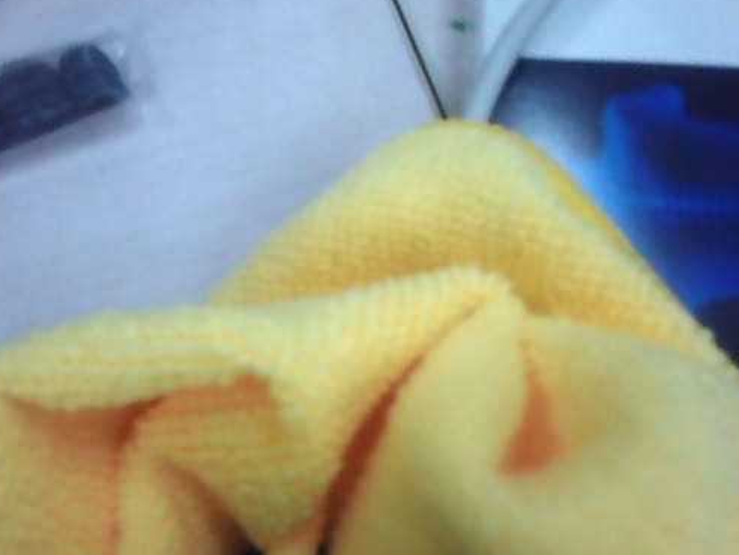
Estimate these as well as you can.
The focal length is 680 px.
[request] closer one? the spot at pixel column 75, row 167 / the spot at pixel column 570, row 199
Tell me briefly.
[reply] the spot at pixel column 570, row 199
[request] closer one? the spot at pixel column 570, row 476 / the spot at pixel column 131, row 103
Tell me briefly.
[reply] the spot at pixel column 570, row 476
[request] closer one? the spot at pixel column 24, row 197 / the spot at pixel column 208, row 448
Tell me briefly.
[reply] the spot at pixel column 208, row 448
